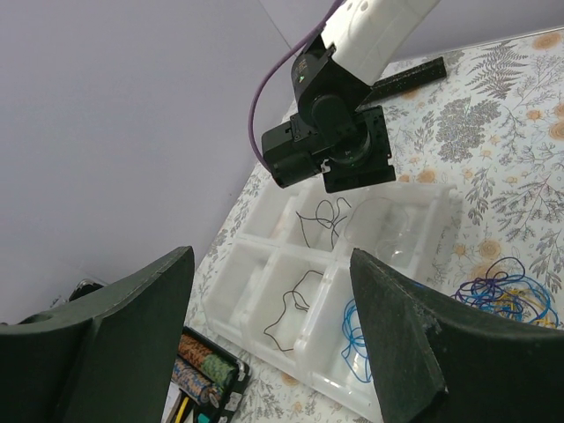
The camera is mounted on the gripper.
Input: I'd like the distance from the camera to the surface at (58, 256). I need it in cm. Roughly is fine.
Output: approximately 65 cm
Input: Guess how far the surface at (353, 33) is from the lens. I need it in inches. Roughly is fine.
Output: approximately 12 in
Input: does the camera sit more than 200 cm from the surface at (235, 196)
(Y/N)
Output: N
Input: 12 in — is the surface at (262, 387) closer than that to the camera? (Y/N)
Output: N
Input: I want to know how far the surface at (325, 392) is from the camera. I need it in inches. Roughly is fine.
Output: approximately 19 in
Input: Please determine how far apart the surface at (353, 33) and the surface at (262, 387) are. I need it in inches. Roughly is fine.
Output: approximately 21 in
